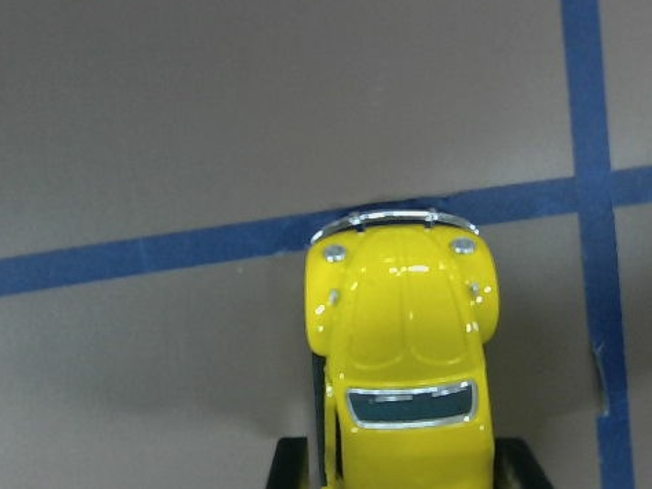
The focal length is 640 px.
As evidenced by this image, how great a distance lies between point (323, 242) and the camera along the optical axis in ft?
0.52

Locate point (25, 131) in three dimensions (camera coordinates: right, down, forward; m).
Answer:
(-0.076, -0.029, 0.165)

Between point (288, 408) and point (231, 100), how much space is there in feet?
0.28

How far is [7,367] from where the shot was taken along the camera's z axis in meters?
0.17

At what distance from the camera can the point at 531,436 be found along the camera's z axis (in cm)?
18.1

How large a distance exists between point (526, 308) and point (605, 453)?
51 mm

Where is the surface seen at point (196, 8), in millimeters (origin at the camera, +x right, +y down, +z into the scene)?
(-33, -59, 161)

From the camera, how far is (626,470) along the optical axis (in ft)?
0.60

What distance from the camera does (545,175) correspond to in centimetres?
16.9

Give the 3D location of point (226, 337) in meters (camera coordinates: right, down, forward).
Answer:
(-0.027, 0.025, 0.174)

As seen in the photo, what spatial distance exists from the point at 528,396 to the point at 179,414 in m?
0.10

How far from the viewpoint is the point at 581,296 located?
175mm

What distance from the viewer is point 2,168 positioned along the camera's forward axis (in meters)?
0.17

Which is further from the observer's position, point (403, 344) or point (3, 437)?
point (3, 437)

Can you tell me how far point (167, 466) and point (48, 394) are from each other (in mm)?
38

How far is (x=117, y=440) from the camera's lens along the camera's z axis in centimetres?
17.8

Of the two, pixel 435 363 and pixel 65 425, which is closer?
pixel 435 363

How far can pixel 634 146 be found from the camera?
0.17 metres

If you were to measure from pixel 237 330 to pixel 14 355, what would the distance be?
6.0 cm

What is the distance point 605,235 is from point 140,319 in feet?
0.42

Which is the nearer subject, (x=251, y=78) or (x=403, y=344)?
(x=403, y=344)
